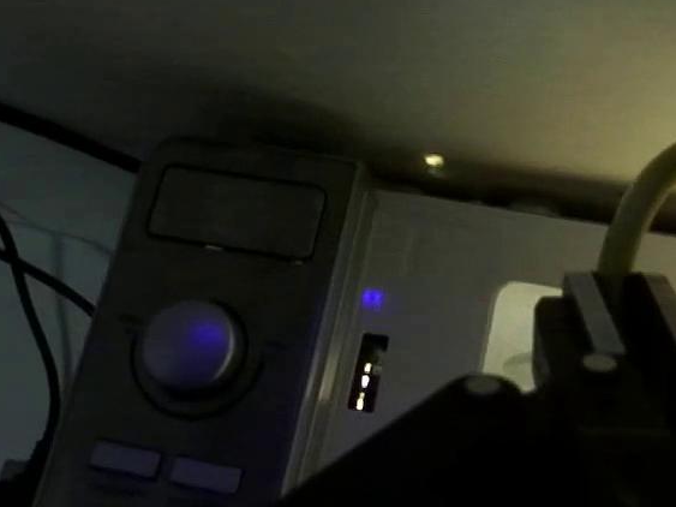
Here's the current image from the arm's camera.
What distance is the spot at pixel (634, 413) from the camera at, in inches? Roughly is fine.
roughly 4 in
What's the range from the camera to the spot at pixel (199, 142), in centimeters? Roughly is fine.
roughly 30 cm
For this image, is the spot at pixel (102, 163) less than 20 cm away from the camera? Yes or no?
no
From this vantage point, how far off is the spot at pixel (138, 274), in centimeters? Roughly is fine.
roughly 29 cm
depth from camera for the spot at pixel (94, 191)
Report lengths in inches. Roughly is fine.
roughly 19 in
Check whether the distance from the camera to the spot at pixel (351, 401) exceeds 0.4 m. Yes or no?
no
